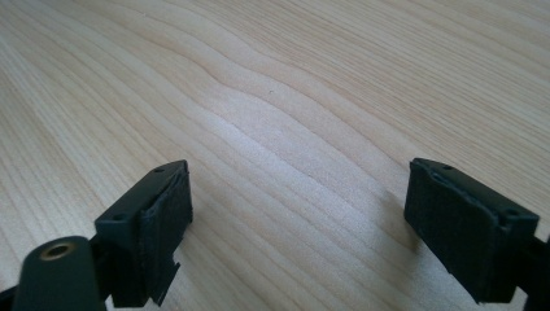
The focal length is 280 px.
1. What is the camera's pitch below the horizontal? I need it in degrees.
61
